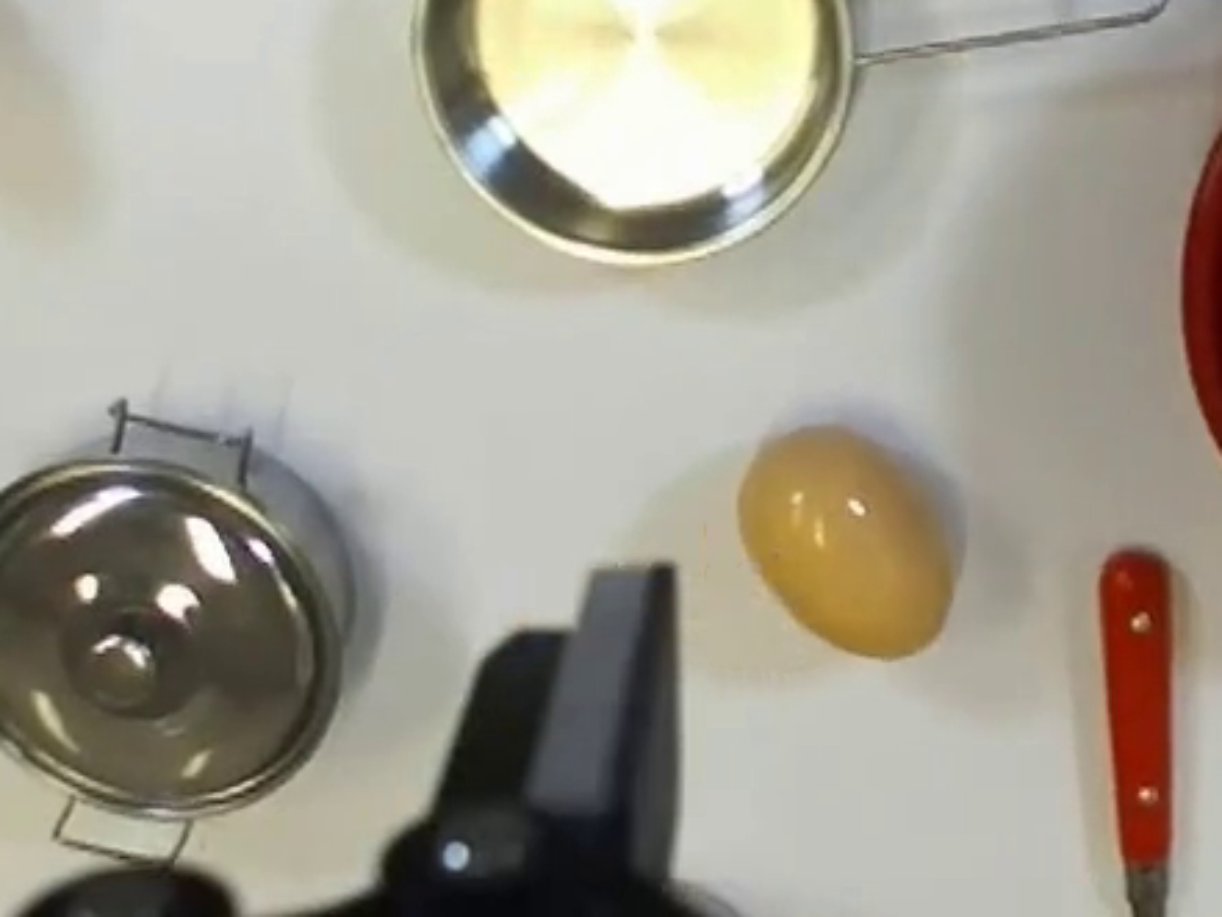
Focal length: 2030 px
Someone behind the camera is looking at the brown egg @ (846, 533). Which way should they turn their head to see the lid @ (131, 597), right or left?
left
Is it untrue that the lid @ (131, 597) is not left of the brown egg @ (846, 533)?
yes
